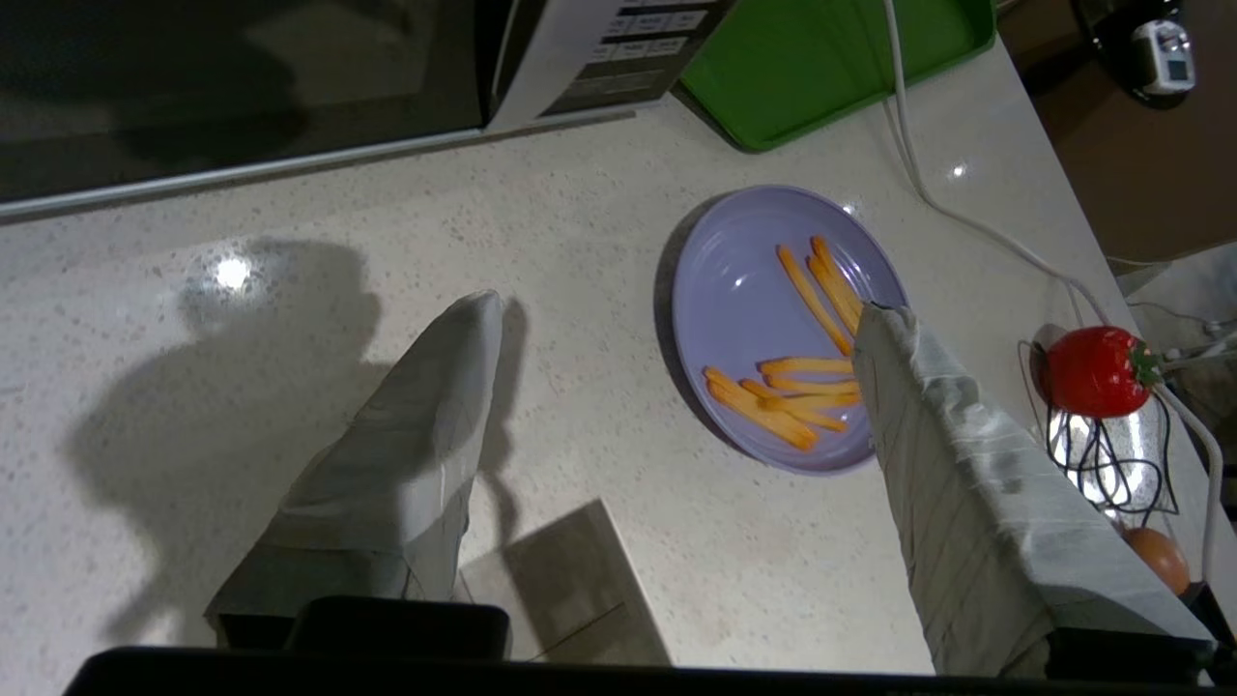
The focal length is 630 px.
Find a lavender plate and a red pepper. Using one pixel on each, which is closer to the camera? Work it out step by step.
Lavender plate: pixel (745, 325), depth ≈ 41.6 cm
Red pepper: pixel (1102, 363), depth ≈ 47.1 cm
Compare the depths: 41.6 < 47.1
Closer: lavender plate
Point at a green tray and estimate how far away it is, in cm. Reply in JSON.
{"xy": [792, 66], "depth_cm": 48.3}
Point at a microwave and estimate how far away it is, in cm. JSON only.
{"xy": [169, 95], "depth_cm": 22.9}
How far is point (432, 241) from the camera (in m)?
0.350
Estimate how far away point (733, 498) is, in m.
0.389
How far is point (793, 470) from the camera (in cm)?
37.6
